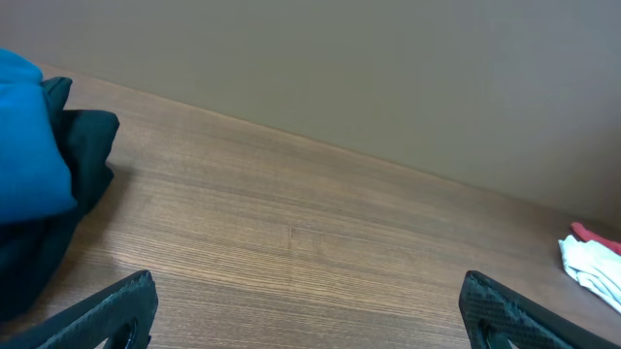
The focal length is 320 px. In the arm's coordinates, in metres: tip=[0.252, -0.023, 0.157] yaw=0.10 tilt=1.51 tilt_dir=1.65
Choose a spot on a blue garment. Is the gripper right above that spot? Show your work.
Blue garment: pixel (28, 136)
Where the gripper would land: below the picture
Offset right in the picture ≈ -0.178 m
Offset up in the picture ≈ 0.130 m
Picture right, in the arm's axes = (cos(yaw), sin(yaw)) = (cos(0.10), sin(0.10)) = (0.995, 0.100)
Picture up, in the arm's axes = (-sin(yaw), cos(yaw)) = (-0.100, 0.995)
Move = offset right × picture right + offset up × picture up = -0.178 × (0.995, 0.100) + 0.130 × (-0.100, 0.995) = (-0.190, 0.112) m
Target = tip + move = (0.252, -0.023) + (-0.190, 0.112) = (0.062, 0.089) m
Length of the move = √((-0.190)² + 0.112²) = 0.221 m
Lined up (within 0.02 m)? 0.221 ≥ 0.02, so no
